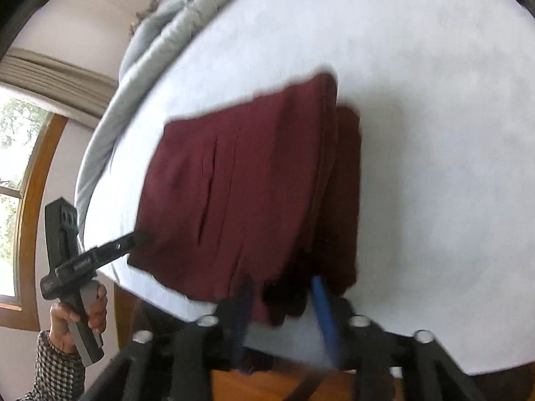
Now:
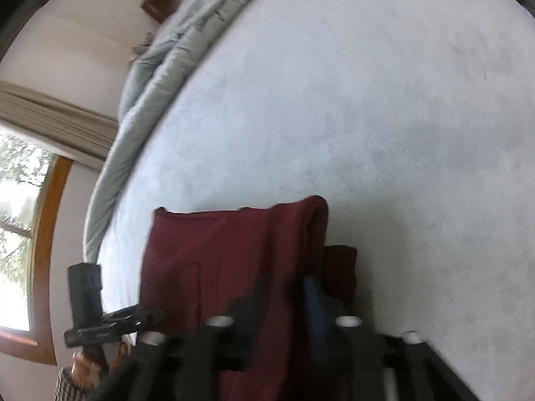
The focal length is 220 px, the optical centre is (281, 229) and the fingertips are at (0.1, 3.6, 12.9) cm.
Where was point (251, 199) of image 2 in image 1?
[265, 89]
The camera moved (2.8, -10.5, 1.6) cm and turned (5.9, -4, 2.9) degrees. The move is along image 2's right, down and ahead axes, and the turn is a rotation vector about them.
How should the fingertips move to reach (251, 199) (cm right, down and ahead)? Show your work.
In image 1: (265, 89)
Lens distortion: too large to triangulate
Estimated depth ≈ 26.1 cm
Right of the camera = (x − centre x) × depth / focal length = (251 − 281) × 26.1 / 220 = -3.6 cm
Down from the camera = (y − centre y) × depth / focal length = (199 − 229) × 26.1 / 220 = -3.6 cm
Offset = (right, down, depth) − fingertips = (-3.6, -3.6, 26.1) − (0.1, 3.6, 12.9) = (-3.7, -7.2, 13.2) cm
Between the fingers? no
